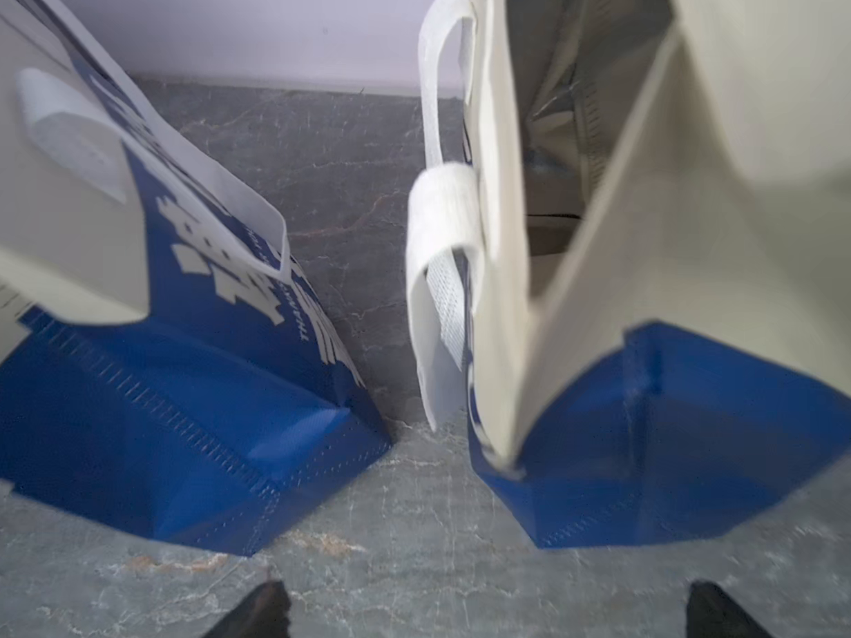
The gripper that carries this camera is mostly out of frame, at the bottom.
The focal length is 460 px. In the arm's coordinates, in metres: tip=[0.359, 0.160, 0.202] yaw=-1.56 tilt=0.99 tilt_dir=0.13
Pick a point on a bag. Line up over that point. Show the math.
Bag: pixel (199, 442)
Where the gripper would land: (545, 624)
Offset right in the image ≈ -0.148 m
Offset up in the image ≈ 0.067 m
Image right, in the arm's axes = (cos(yaw), sin(yaw)) = (cos(-1.56), sin(-1.56)) = (0.011, -1.000)
Image up, in the arm's axes = (-sin(yaw), cos(yaw)) = (1.000, 0.011)
Move = offset right × image right + offset up × image up = -0.148 × (0.011, -1.000) + 0.067 × (1.000, 0.011) = (0.065, 0.149) m
Target = tip + move = (0.359, 0.160) + (0.065, 0.149) = (0.424, 0.309) m
Length of the move = √(0.065² + 0.149²) = 0.163 m
Lined up to begin with (within 0.02 m)? 0.163 ≥ 0.02, so no
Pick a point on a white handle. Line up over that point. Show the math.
White handle: pixel (204, 175)
Where the gripper would land: (545, 624)
Offset right in the image ≈ -0.154 m
Offset up in the image ≈ 0.187 m
Image right, in the arm's axes = (cos(yaw), sin(yaw)) = (cos(-1.56), sin(-1.56)) = (0.011, -1.000)
Image up, in the arm's axes = (-sin(yaw), cos(yaw)) = (1.000, 0.011)
Move = offset right × image right + offset up × image up = -0.154 × (0.011, -1.000) + 0.187 × (1.000, 0.011) = (0.185, 0.156) m
Target = tip + move = (0.359, 0.160) + (0.185, 0.156) = (0.544, 0.316) m
Length of the move = √(0.185² + 0.156²) = 0.242 m
Lined up to begin with (within 0.02 m)? 0.242 ≥ 0.02, so no
